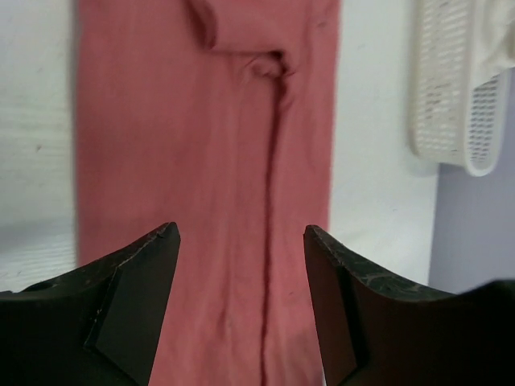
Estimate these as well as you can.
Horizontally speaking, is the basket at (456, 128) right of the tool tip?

yes

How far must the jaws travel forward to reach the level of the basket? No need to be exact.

28 cm

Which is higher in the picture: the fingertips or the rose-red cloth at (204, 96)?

the rose-red cloth at (204, 96)

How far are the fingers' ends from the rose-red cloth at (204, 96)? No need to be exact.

14 cm

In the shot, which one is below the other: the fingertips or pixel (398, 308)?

pixel (398, 308)

